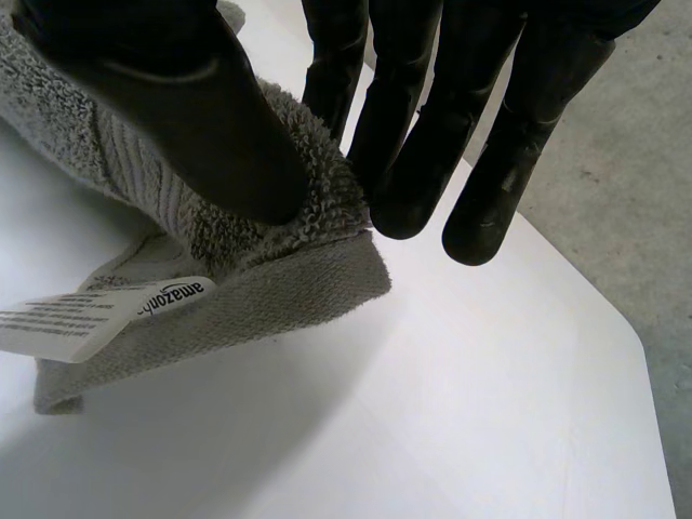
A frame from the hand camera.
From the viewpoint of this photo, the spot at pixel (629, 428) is 42 centimetres away.
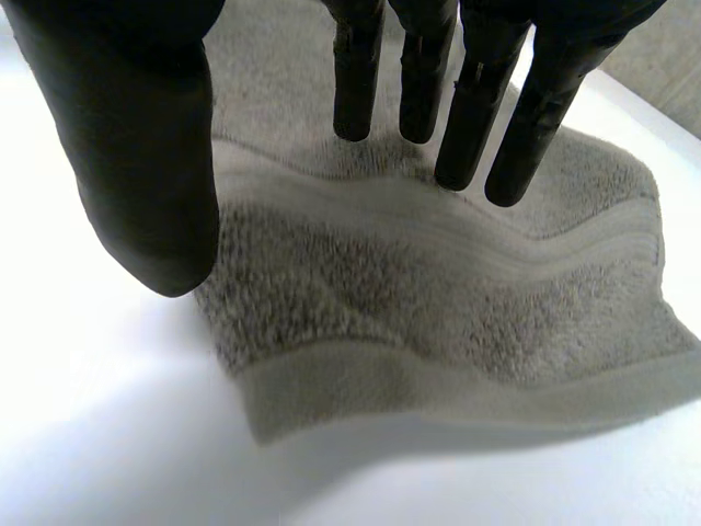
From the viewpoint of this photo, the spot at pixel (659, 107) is 62 centimetres away.
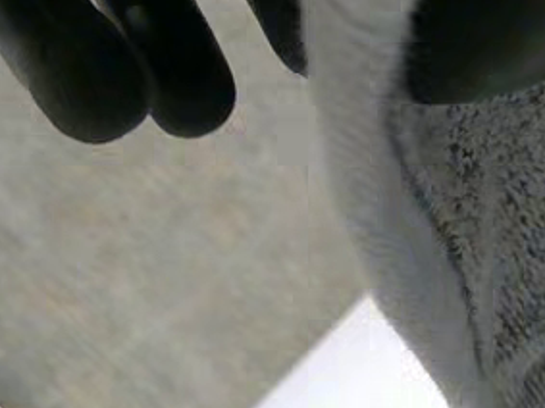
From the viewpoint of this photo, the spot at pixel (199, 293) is 72 centimetres away.
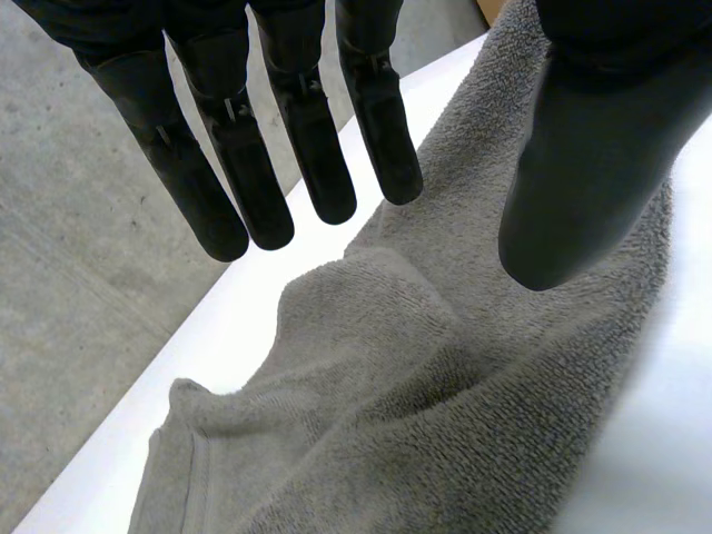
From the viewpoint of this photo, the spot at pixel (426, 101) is 65 centimetres away.
